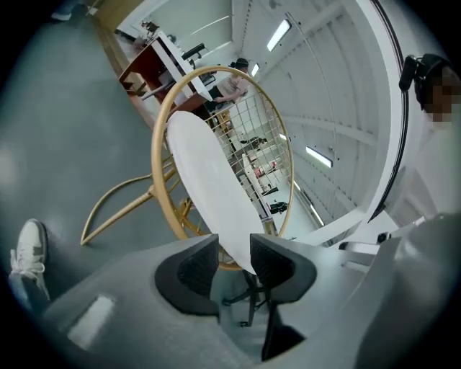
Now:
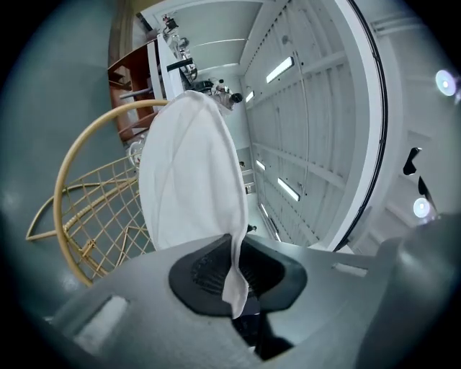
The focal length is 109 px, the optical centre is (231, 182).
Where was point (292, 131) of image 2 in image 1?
[311, 94]
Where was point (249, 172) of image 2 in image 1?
[274, 148]
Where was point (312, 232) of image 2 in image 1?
[348, 199]
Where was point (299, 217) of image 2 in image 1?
[333, 185]
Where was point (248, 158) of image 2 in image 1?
[269, 133]
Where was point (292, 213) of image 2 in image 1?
[326, 182]
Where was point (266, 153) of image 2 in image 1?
[288, 123]
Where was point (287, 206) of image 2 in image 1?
[319, 175]
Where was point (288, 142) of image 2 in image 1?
[309, 107]
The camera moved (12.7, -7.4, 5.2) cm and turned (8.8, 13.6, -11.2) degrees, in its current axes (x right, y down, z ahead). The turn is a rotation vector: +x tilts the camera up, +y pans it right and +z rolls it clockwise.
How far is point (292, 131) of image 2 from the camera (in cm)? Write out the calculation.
Match in image 1: (311, 94)
Lens distortion: too large to triangulate
Depth by eye ≈ 257.3 cm
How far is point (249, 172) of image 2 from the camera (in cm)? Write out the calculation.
Match in image 1: (274, 148)
Lens distortion: small
Corrected for the turn = (274, 148) rotated by (-8.8, -13.6, 11.2) degrees = (249, 173)
Parallax in y = 173 - 172 = 1 px, too small to triangulate
Depth by eye ≈ 623.8 cm
